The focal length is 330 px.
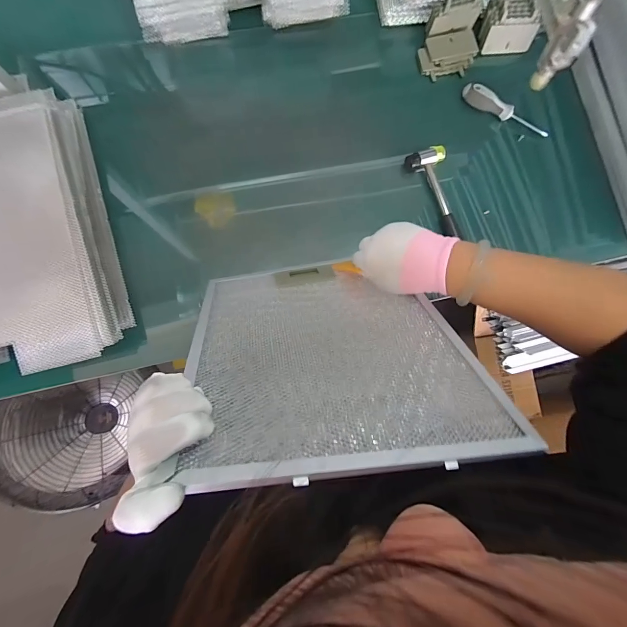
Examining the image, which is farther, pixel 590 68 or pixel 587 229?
pixel 587 229

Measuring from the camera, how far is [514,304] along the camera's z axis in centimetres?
35.2

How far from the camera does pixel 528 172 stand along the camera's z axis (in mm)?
691

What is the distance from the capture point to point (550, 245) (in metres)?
0.676

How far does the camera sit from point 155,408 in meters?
0.219

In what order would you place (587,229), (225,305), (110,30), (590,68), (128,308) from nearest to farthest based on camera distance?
(225,305), (128,308), (590,68), (587,229), (110,30)

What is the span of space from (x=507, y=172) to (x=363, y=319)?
0.619 m

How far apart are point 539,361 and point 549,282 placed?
0.431 m

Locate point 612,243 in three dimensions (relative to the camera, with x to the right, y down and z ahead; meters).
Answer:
(0.530, -0.124, 0.576)

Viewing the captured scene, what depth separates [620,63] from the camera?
481 mm

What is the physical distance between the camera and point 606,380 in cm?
28.6

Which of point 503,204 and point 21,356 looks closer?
point 21,356

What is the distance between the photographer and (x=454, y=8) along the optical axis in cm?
51.7

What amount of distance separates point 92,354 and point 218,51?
533 mm

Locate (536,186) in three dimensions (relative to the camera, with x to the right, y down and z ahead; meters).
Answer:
(0.466, -0.266, 0.680)

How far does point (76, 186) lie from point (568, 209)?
0.830 meters

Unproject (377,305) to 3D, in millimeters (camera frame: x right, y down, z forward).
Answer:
(80, -9, 404)

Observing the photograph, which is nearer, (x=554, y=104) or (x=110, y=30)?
(x=554, y=104)

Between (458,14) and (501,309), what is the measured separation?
19.97 inches

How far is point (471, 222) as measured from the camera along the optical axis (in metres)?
0.918

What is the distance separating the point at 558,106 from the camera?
0.609m

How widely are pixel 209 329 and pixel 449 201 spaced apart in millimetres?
860

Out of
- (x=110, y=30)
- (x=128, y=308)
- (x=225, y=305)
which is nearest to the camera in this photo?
(x=225, y=305)
